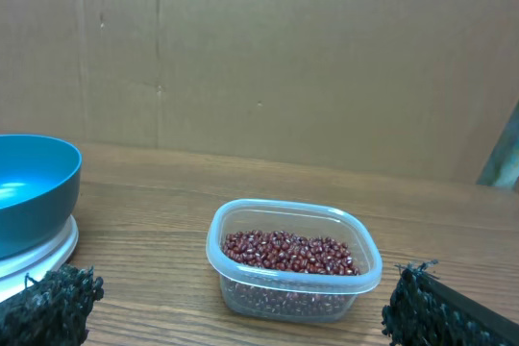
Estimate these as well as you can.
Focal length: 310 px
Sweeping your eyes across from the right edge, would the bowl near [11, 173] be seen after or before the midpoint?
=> After.
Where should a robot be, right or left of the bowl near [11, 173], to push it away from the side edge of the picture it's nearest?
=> Left.
